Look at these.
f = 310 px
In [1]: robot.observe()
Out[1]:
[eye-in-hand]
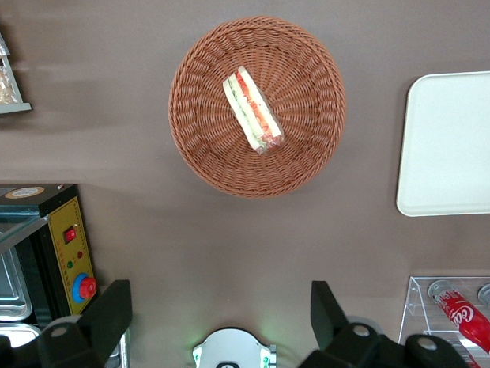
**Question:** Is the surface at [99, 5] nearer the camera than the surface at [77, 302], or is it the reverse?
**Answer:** surface at [99, 5]

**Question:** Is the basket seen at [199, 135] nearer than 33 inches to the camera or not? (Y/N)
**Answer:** Y

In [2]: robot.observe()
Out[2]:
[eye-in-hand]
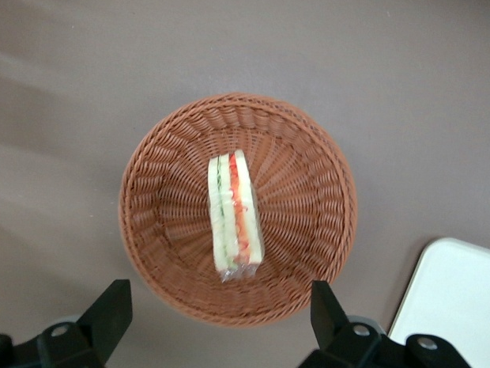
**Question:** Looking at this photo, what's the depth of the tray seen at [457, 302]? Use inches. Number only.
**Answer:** 17.3

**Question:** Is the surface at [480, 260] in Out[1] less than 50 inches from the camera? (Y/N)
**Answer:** Y

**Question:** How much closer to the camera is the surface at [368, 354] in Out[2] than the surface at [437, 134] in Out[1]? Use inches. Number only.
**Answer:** 18.4

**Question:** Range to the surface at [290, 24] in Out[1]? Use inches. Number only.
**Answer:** 18.1

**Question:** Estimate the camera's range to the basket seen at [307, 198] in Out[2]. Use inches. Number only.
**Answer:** 16.3

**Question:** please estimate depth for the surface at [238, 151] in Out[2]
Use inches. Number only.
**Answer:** 15.1

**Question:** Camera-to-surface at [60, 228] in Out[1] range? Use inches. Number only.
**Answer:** 22.0

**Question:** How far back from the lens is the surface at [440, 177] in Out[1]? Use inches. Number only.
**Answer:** 23.0

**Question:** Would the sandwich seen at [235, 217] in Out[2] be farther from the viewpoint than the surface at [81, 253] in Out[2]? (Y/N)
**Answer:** N

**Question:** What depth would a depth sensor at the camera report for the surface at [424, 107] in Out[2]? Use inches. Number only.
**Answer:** 16.1

